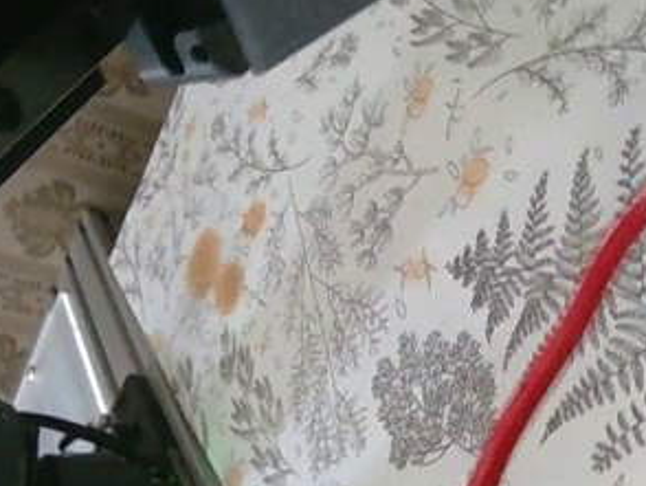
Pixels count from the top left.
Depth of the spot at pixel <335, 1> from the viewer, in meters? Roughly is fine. roughly 0.10 m
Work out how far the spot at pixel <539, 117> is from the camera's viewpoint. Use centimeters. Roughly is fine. roughly 30 cm
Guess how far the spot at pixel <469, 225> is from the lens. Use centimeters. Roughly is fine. roughly 32 cm
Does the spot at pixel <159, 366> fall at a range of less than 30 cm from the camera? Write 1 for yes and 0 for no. 0
